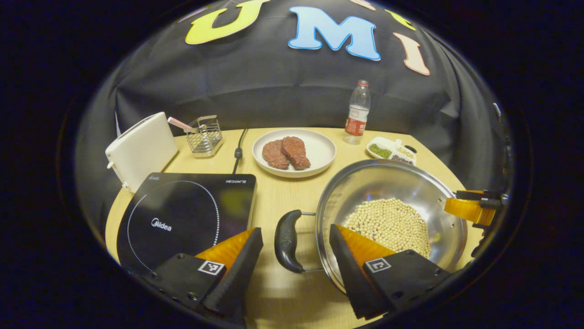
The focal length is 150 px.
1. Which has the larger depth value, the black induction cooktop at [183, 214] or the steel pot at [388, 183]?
steel pot
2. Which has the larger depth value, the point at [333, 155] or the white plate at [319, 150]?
white plate at [319, 150]
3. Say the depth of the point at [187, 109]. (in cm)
43.2
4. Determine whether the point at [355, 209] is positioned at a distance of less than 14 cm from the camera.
no
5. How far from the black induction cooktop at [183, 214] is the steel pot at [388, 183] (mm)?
371
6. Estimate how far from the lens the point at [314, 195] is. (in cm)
28.5
